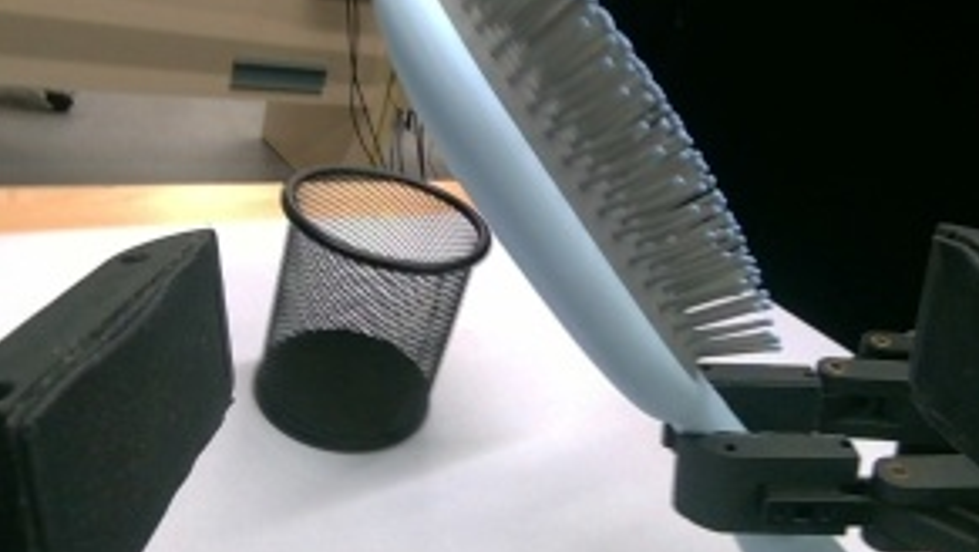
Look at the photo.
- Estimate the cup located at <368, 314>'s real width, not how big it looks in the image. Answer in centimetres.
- It's about 7.3 cm across.
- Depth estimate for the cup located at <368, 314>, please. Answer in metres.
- It's 0.286 m away.
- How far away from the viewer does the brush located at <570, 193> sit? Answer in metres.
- It's roughly 0.147 m from the lens.
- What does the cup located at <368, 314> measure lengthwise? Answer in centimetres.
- Maybe 12.4 cm.
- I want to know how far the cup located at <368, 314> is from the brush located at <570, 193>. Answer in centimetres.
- Estimated: 15.9 cm.
